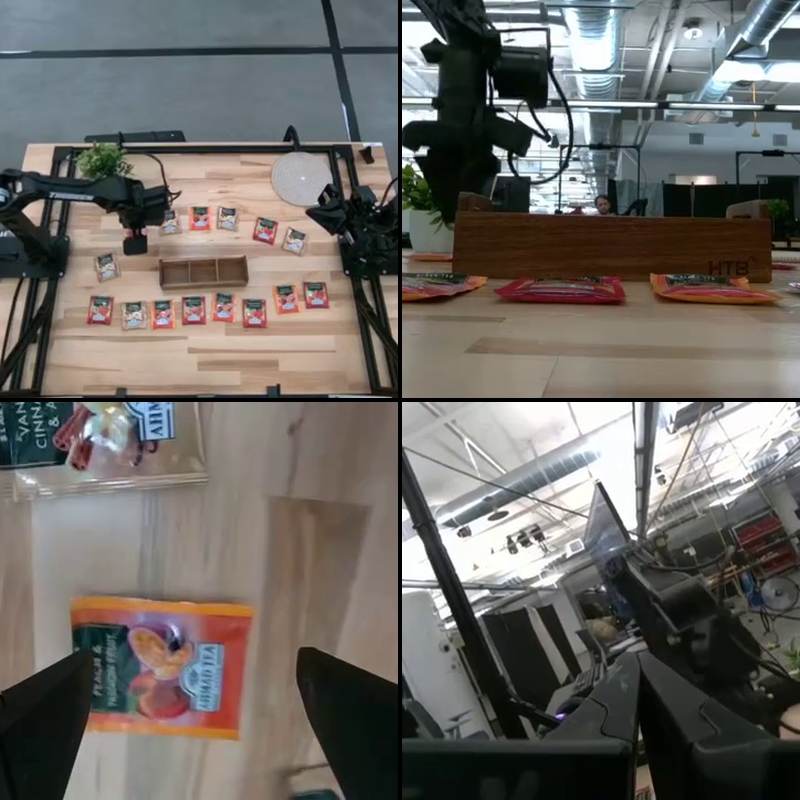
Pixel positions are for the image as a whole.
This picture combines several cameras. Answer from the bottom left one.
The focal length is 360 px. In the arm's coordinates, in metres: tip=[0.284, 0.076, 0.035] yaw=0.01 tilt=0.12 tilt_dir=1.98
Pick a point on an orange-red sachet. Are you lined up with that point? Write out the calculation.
Orange-red sachet: at (161, 667)
Where the gripper would land: (194, 626)
Error right in the image ≈ -0.013 m
Error up in the image ≈ -0.020 m
Image right, in the arm's axes = (cos(yaw), sin(yaw)) = (cos(0.01), sin(0.01)) = (1.000, 0.010)
Image up, in the arm's axes = (-sin(yaw), cos(yaw)) = (-0.010, 1.000)
Move = error right * image right + error up * image up = -0.013 * (1.000, 0.010) + (-0.020) * (-0.010, 1.000) = (-0.013, -0.020) m
Goal = tip + move = (0.284, 0.076) + (-0.013, -0.020) = (0.271, 0.056) m
Distance to move = sqrt((-0.013)^2 + (-0.020)^2) = 0.024 m
Lined up (within 0.02 m)? 0.024 >= 0.02, so no
